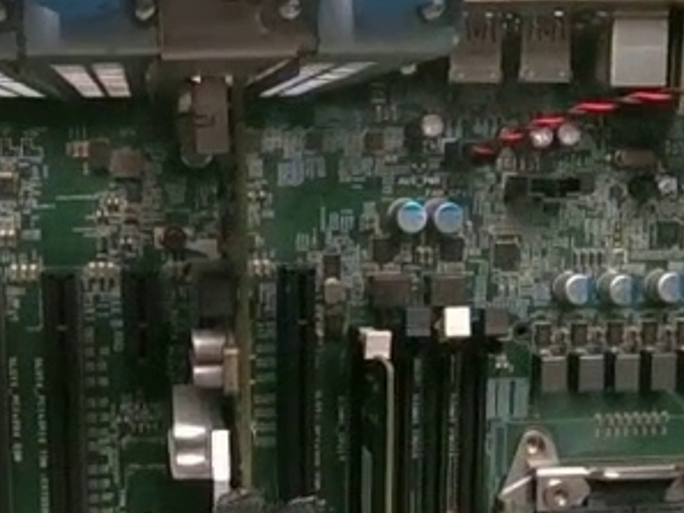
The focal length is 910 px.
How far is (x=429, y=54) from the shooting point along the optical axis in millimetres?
133

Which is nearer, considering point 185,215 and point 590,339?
point 185,215

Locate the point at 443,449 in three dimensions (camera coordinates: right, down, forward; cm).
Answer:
(2.7, 5.2, 25.1)

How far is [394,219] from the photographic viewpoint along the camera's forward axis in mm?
244

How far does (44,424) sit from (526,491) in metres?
0.133

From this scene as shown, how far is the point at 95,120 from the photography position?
0.741 feet

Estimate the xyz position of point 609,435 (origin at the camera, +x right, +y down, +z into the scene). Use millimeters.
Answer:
(74, 50, 264)

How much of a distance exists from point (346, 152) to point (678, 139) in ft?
0.299

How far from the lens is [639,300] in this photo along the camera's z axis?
0.858ft

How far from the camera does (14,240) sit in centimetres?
22.5

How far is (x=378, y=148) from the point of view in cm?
24.1

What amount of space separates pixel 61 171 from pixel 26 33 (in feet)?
0.365

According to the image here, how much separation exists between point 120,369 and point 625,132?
0.149 meters

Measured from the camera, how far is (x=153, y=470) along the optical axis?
240 mm

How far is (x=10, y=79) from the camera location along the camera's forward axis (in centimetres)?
15.9

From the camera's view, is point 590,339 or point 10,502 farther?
point 590,339

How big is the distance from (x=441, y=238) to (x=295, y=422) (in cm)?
6.3

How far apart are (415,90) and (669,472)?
0.413 ft

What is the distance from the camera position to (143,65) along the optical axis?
139mm

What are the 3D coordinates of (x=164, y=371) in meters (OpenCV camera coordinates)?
(-0.047, 0.031, 0.237)

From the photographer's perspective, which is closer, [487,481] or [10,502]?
[10,502]
